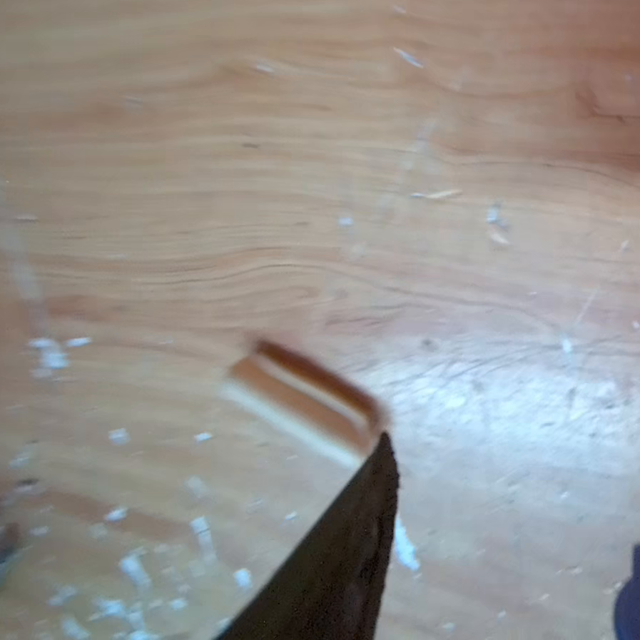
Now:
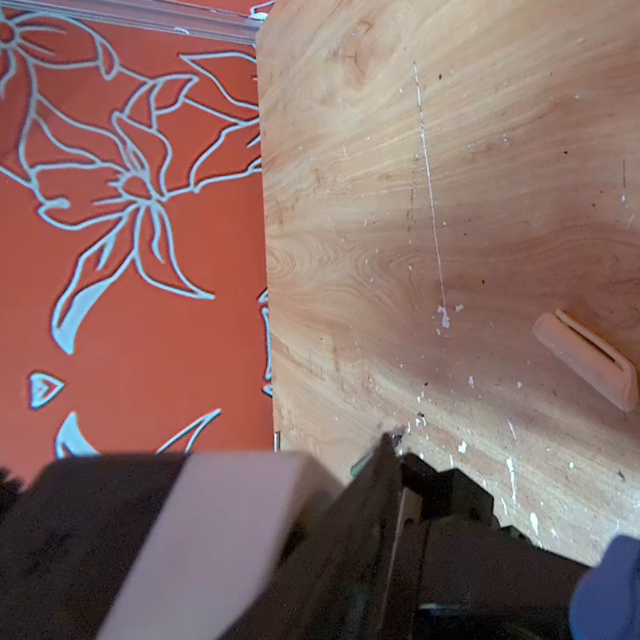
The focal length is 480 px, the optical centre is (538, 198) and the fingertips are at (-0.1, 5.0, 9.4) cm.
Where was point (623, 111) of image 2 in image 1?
[342, 108]
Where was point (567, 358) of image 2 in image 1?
[276, 416]
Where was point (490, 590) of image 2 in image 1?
out of view
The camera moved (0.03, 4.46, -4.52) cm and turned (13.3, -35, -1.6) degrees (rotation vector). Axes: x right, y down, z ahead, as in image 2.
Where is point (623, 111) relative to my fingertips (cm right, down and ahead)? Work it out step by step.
Match in image 1: (342, 108)
Lens distortion: small
With the camera's turn undone = (342, 108) rotated by (-13.3, 35, 1.6) degrees = (650, 225)
Disparity in y = 225 − 111 = 114 px
Pixels from centre = 225 − 198 = 27 px
Depth = (focal length × move down − pixels from centre × move ahead) / disparity = (480 × 4.46 − 27 × (-4.52)) / 114 = (2140.8 − (-122.04)) / 114 = 2262.84 / 114 = 19.8 cm
Right of the camera ≈ 3.5 cm
Down from the camera ≈ -3.3 cm
From the fingertips = (right, down, depth) − fingertips = (3.5, -3.3, 19.8) − (-0.1, 5.0, 9.4) = (3.6, -8.3, 10.4) cm
Between the fingers? no
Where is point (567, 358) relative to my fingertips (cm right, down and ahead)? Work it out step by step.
Match in image 1: (276, 416)
Lens distortion: small
With the camera's turn undone = (276, 416) rotated by (-13.3, 35, 1.6) degrees = (574, 525)
Disparity in y = 525 − 358 = 167 px
Pixels from centre = 525 − 198 = 327 px
Depth = (focal length × move down − pixels from centre × move ahead) / disparity = (480 × 4.46 − 327 × (-4.52)) / 167 = (2140.8 − (-1478.04)) / 167 = 3618.84 / 167 = 21.7 cm
Right of the camera ≈ 1.3 cm
Down from the camera ≈ 6.8 cm
From the fingertips = (right, down, depth) − fingertips = (1.3, 6.8, 21.7) − (-0.1, 5.0, 9.4) = (1.4, 1.8, 12.3) cm
Between the fingers? no
